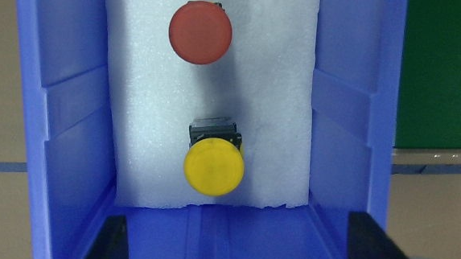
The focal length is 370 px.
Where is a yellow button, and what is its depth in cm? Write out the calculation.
Position in the image: (213, 164)
Endpoints: (184, 167), (243, 167)
Span in pixels = 243 − 184 = 59 px
Actual span ≈ 3.7 cm
Depth = focal length × actual span ÷ span in pixels = 370 × 3.7 ÷ 59 = 23.2 cm
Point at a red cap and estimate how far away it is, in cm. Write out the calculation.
Position in the image: (200, 29)
Endpoints: (169, 32), (232, 32)
Span in pixels = 232 − 169 = 63 px
Actual span ≈ 3.7 cm
Depth = focal length × actual span ÷ span in pixels = 370 × 3.7 ÷ 63 = 21.7 cm
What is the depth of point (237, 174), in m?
0.234
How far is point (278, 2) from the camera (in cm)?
28.7
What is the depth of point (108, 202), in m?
0.307
